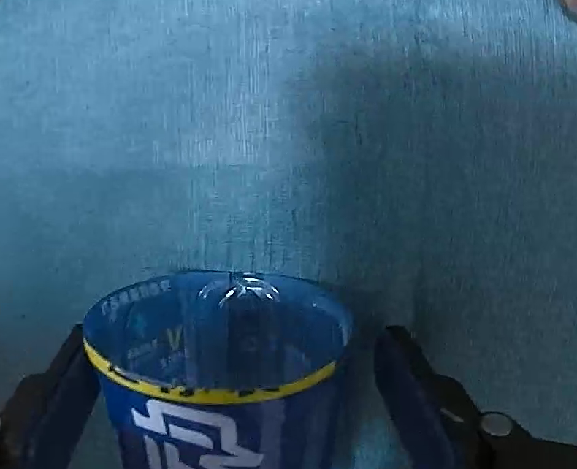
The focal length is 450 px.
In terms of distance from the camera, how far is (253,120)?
111 mm

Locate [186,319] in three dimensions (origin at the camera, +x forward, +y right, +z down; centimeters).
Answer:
(11.4, -2.6, 2.2)

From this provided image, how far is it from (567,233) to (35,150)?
16.2 cm

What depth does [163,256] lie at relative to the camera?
0.421 ft

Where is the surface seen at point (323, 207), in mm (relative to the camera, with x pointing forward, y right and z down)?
(112, 9, -7)

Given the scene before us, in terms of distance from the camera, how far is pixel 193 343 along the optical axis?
115 millimetres

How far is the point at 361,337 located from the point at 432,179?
45 millimetres

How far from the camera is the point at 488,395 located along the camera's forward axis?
11.2cm

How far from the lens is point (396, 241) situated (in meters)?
0.109

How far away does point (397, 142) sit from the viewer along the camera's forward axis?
4.08 inches

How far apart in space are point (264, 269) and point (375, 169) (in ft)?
0.130

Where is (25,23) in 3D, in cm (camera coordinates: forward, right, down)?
(12.2, -8.8, -7.3)

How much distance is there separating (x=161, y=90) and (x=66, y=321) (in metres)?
0.091

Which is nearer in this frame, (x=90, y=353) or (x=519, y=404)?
(x=90, y=353)

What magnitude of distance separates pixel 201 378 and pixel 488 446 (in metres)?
0.076

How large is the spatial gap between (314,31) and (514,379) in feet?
0.347

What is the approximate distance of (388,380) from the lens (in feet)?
0.333

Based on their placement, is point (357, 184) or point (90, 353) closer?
point (90, 353)

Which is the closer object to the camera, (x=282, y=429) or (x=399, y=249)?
(x=282, y=429)

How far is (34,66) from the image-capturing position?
0.125 meters

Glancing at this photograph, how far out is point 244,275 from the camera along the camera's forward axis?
0.393 ft
